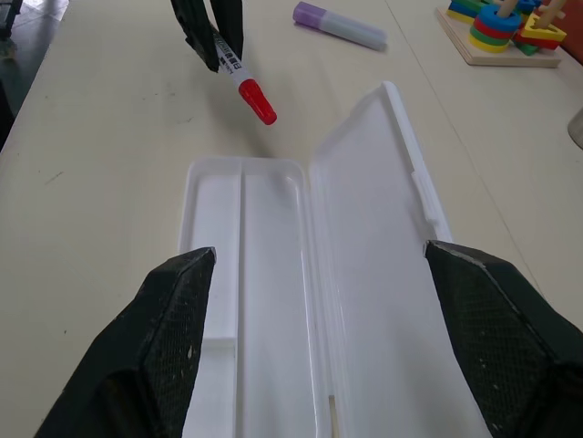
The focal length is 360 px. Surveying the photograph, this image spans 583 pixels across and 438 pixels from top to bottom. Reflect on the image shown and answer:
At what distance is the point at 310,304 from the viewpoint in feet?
0.738

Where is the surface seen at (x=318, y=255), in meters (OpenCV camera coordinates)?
(0.021, 0.025, 0.245)

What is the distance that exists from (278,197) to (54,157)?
0.174 m

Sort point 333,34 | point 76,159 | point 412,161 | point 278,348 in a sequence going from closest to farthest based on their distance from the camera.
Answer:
1. point 412,161
2. point 278,348
3. point 76,159
4. point 333,34

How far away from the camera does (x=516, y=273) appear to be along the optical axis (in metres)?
0.073

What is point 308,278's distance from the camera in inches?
9.27

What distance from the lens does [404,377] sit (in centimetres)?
14.8

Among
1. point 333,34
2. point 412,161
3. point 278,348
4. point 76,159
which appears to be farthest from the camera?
point 333,34

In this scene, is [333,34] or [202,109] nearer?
[202,109]

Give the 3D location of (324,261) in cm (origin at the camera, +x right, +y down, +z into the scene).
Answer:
(2.5, 2.8, 24.1)

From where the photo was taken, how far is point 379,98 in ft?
0.711

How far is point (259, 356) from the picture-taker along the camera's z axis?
204 mm

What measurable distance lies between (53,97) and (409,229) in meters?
0.319

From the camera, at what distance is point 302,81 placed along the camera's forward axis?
360 millimetres

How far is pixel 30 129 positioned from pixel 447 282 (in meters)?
0.328

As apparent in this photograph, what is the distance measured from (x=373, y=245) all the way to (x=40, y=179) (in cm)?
24.0

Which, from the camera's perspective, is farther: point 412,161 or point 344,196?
point 344,196

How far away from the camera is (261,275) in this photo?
9.15 inches

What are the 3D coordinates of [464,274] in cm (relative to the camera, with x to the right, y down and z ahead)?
(4.0, 1.2, 8.1)

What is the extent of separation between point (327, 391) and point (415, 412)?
0.242 feet

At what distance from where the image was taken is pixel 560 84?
440 millimetres

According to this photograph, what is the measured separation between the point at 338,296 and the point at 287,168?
0.114 metres

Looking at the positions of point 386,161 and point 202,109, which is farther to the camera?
point 202,109
